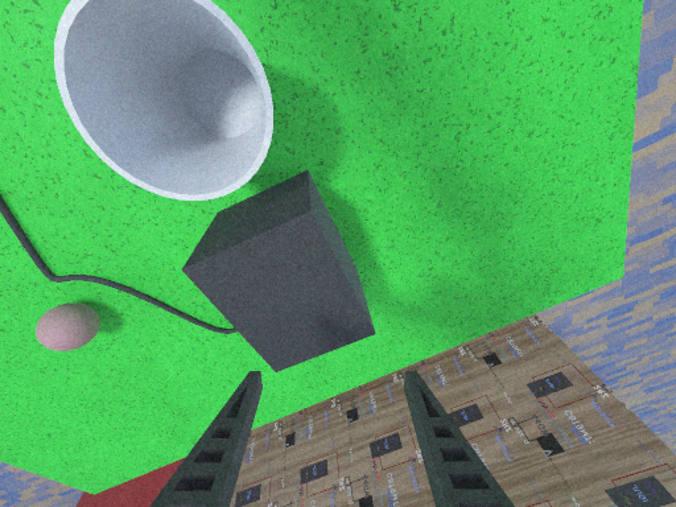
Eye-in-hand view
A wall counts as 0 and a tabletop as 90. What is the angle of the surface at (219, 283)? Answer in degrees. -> 90
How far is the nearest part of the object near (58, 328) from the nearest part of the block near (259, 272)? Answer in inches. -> 6
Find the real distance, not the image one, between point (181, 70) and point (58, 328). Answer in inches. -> 9
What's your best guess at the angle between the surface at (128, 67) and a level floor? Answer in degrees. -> 82
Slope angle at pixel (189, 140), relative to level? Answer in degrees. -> 82
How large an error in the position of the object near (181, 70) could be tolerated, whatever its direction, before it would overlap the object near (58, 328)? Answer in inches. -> 7
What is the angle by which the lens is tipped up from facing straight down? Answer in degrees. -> 32
